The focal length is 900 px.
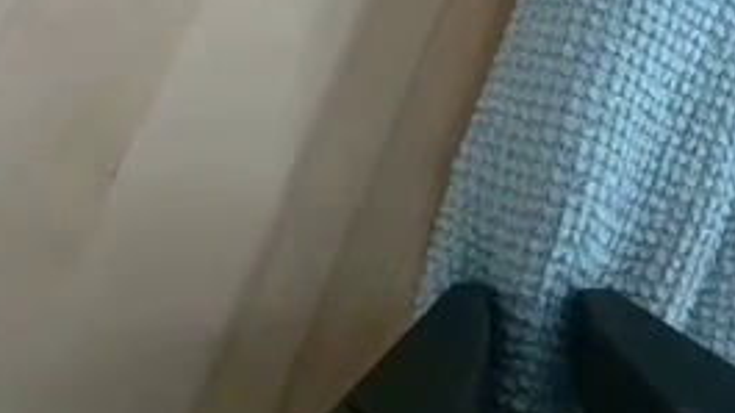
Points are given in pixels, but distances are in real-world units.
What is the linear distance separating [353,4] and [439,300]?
36 mm

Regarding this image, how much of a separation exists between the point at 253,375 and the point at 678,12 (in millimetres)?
65

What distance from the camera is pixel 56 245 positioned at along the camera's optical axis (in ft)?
0.32

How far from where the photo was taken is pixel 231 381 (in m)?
0.10

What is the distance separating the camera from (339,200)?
0.10 metres

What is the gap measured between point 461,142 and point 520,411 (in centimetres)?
3.2

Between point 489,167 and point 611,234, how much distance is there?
1.6cm

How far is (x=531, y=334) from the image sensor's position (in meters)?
0.10

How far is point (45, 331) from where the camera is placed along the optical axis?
0.10m

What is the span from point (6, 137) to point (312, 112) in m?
0.03

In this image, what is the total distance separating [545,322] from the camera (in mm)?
99

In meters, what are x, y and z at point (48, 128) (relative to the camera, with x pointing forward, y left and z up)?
(0.098, 0.033, 0.008)

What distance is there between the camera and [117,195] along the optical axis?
99 mm

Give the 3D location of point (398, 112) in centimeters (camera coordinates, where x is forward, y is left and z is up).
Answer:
(10.8, -0.4, 1.1)

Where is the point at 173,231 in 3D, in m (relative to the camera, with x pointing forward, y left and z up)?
(0.100, 0.021, -0.003)

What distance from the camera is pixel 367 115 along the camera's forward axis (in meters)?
0.11

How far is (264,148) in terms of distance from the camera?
0.10 meters
